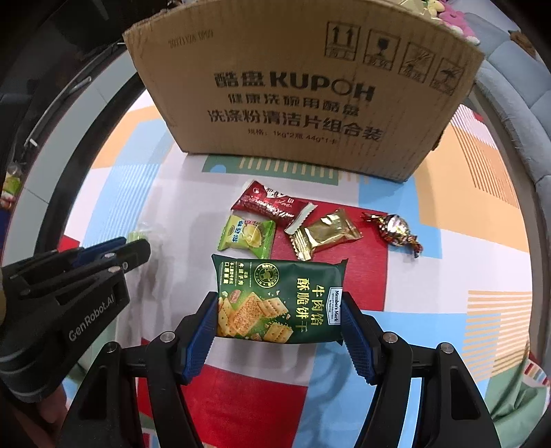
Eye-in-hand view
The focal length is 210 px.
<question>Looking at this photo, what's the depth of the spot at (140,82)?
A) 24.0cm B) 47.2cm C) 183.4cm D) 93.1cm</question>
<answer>D)</answer>
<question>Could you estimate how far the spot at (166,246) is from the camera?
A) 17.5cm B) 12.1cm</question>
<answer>A)</answer>
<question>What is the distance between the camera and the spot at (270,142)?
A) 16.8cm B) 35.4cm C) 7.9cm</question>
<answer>A)</answer>
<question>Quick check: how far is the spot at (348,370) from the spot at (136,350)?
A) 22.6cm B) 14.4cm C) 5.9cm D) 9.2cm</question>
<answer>B)</answer>
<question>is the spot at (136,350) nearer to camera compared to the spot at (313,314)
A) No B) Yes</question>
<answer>B)</answer>
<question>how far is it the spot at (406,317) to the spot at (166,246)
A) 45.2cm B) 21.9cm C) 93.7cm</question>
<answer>B)</answer>
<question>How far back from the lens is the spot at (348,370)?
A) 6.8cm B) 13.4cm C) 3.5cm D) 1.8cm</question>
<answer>B)</answer>
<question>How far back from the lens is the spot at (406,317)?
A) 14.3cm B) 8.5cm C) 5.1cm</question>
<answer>A)</answer>
